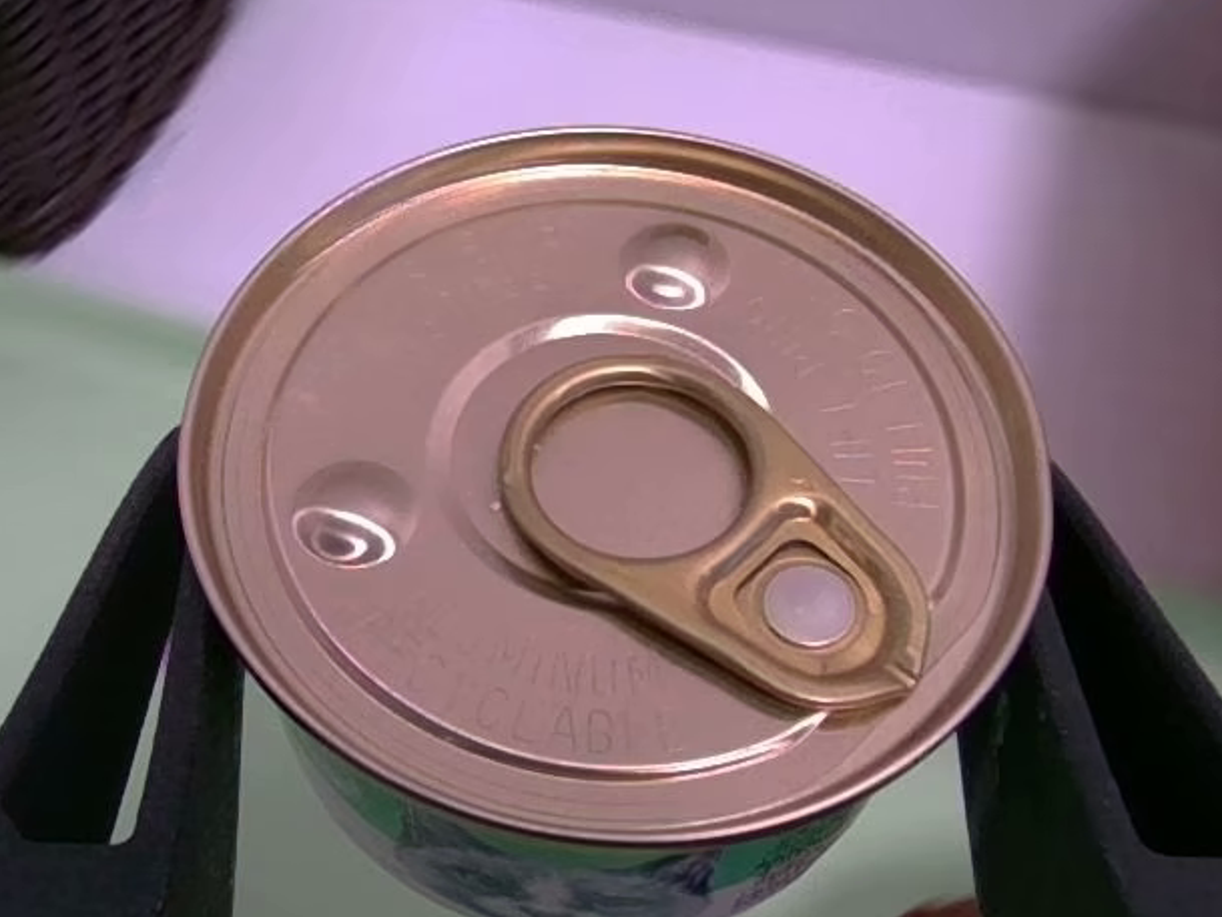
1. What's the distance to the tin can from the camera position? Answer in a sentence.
Seen from the camera, the tin can lies at a depth of 10.1 cm.
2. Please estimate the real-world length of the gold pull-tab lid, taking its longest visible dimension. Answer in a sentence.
The overall length of the gold pull-tab lid works out to 3.6 cm.
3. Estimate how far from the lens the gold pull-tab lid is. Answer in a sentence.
The estimated depth of the gold pull-tab lid from the camera is 9.6 cm.
